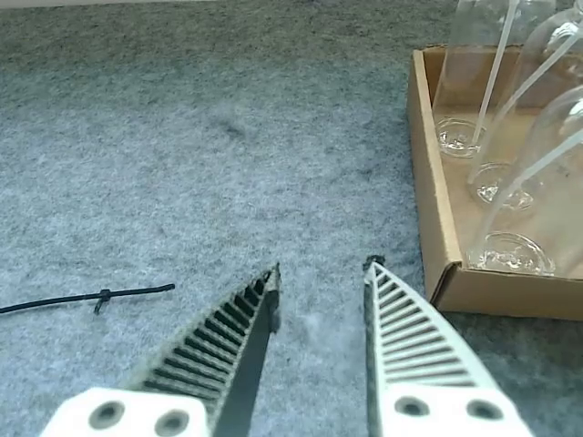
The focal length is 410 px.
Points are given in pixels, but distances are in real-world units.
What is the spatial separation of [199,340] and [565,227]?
7.80 inches

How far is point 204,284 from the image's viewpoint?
203 mm

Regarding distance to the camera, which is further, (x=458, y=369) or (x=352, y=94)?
(x=352, y=94)

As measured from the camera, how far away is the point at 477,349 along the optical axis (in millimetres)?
175

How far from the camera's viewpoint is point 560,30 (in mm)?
155

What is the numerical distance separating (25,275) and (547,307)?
24.7 centimetres

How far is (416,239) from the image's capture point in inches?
8.31

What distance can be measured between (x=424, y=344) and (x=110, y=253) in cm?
18.1

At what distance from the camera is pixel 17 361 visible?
0.185m

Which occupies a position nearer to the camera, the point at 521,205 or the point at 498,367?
the point at 498,367

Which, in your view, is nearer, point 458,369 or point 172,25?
point 458,369

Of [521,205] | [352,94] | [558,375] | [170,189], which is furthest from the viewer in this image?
[352,94]

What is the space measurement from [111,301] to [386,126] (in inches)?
7.49

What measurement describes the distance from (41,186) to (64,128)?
0.053 metres

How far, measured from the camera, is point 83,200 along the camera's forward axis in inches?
9.53

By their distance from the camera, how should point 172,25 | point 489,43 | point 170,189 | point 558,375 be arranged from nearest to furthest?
point 558,375, point 489,43, point 170,189, point 172,25

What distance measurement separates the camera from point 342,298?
0.636 ft

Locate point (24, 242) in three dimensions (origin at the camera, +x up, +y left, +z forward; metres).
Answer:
(-0.013, 0.146, 0.226)

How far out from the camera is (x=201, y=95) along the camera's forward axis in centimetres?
29.8

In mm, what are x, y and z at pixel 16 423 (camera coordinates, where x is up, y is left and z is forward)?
(-85, 113, 169)

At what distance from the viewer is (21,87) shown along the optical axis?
0.318 meters

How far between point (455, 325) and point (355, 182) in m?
0.094

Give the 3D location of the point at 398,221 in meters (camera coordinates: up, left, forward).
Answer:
(-0.002, -0.057, 0.218)
